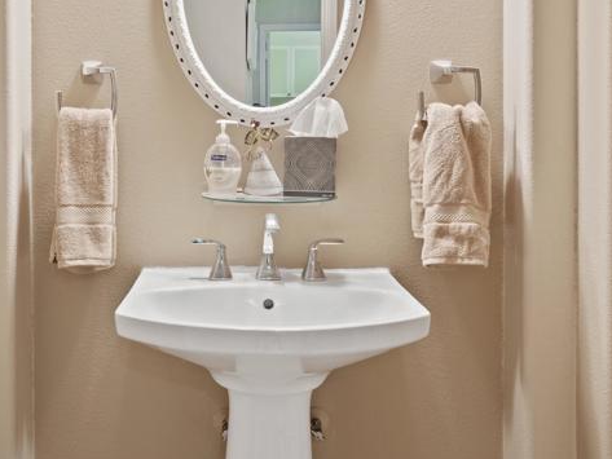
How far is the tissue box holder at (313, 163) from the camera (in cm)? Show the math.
Edge pixels: (310, 136), (310, 197)
Real size ≈ 13.8 cm
Size in the image = 197 - 136 = 61 px
Focal length ≈ 660 px
Distance = focal length * real size / size in the image = 660 * 13.8 / 61 = 149.3 cm
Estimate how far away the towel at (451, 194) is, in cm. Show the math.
Edge pixels: (456, 104), (455, 265)
Real size ≈ 36.4 cm
Size in the image = sqrt((456 - 455)^2 + (265 - 104)^2) = 161 px
Distance = focal length * real size / size in the image = 660 * 36.4 / 161 = 149.2 cm
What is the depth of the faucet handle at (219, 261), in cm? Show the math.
Edge pixels: (205, 238), (225, 280)
Real size ≈ 10.2 cm
Size in the image = sqrt((225 - 205)^2 + (280 - 238)^2) = 47 px
Distance = focal length * real size / size in the image = 660 * 10.2 / 47 = 143.2 cm
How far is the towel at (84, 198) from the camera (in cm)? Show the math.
Edge pixels: (90, 107), (83, 269)
Real size ≈ 37.3 cm
Size in the image = sqrt((90 - 83)^2 + (269 - 107)^2) = 162 px
Distance = focal length * real size / size in the image = 660 * 37.3 / 162 = 152.0 cm
